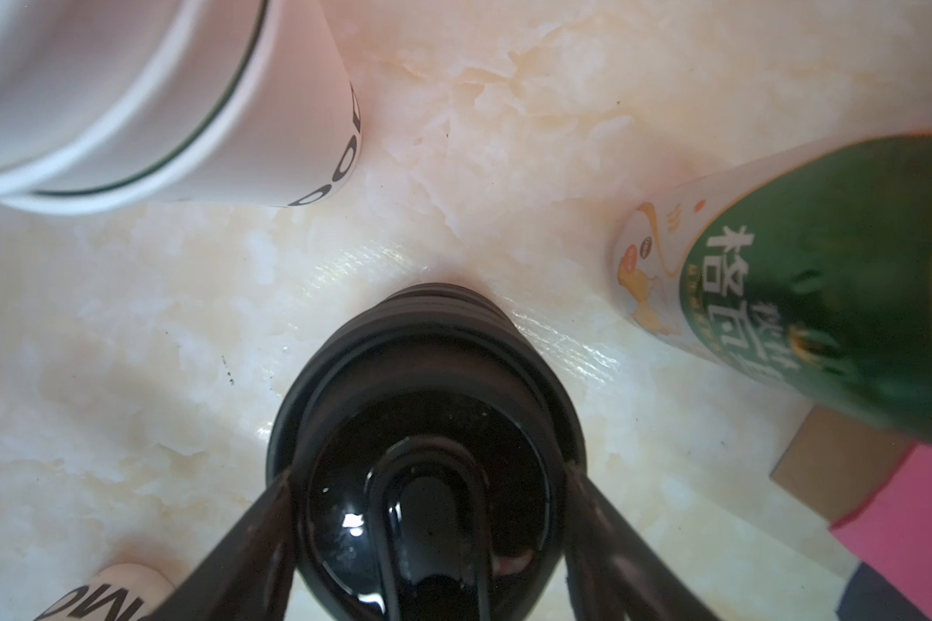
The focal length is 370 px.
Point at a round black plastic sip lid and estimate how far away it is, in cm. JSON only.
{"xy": [428, 435], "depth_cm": 8.8}
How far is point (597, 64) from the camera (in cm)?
16.6
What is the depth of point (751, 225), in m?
0.09
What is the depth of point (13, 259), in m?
0.19
